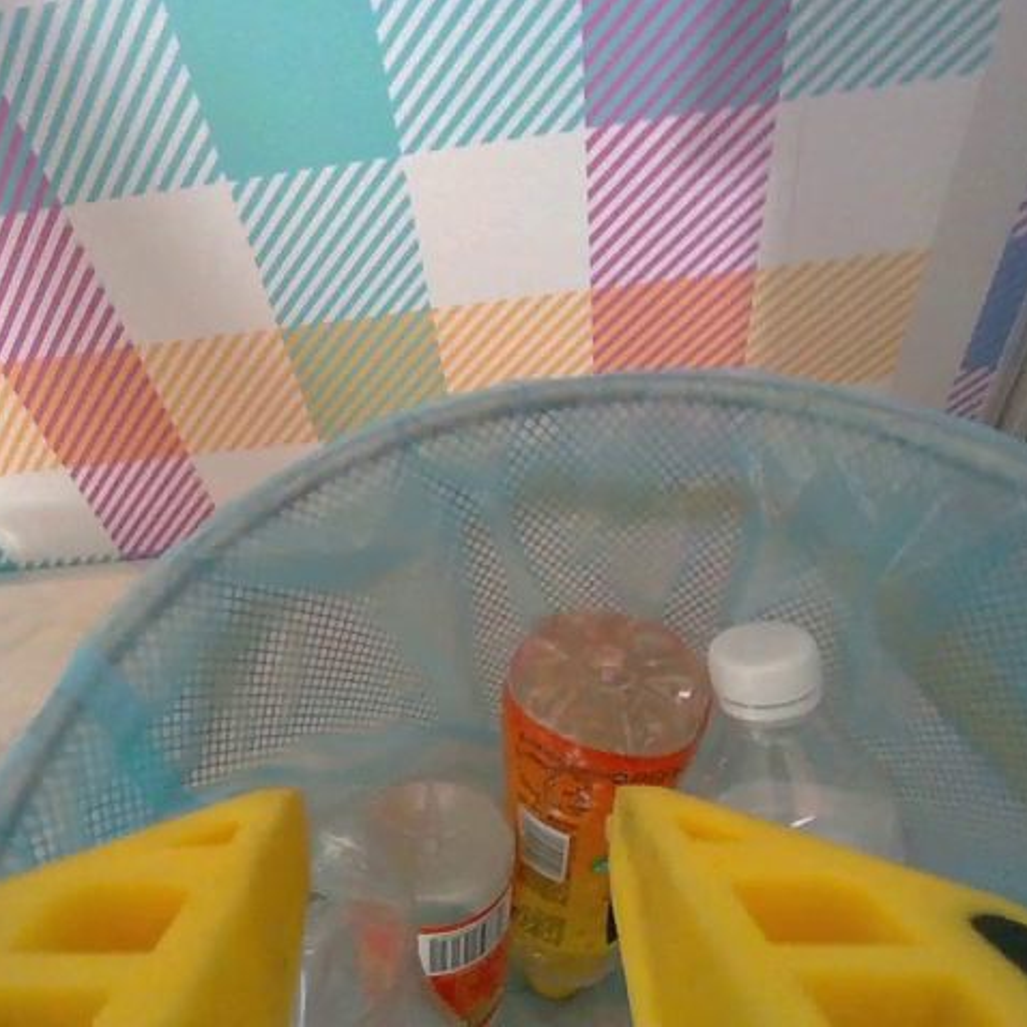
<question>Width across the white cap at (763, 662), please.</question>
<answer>3.0 cm</answer>
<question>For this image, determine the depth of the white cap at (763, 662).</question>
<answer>24.4 cm</answer>
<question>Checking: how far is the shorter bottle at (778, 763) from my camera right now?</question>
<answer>24.7 cm</answer>
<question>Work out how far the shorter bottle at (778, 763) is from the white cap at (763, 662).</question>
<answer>3.1 cm</answer>
